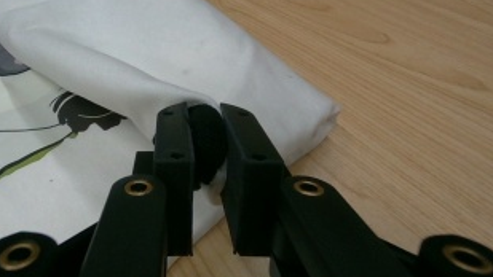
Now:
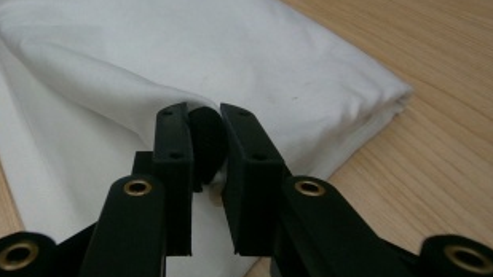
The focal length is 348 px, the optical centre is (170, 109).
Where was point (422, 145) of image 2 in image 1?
hidden
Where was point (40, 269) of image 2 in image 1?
on the gripper
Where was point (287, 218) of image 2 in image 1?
on the gripper
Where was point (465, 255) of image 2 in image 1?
on the gripper
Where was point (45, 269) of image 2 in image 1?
on the gripper
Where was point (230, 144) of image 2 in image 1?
on the gripper
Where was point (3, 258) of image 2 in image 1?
on the gripper
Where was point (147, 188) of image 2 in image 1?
on the gripper
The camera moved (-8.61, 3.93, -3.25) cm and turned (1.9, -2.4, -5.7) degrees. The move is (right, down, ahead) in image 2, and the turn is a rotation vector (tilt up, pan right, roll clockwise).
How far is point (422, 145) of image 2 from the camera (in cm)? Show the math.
Match in image 1: hidden, so can't triangulate
Depth by eye ≈ 16.6 cm
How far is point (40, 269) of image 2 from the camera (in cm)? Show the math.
Match in image 1: it moves with the camera, so can't triangulate
Depth by eye ≈ 5.2 cm
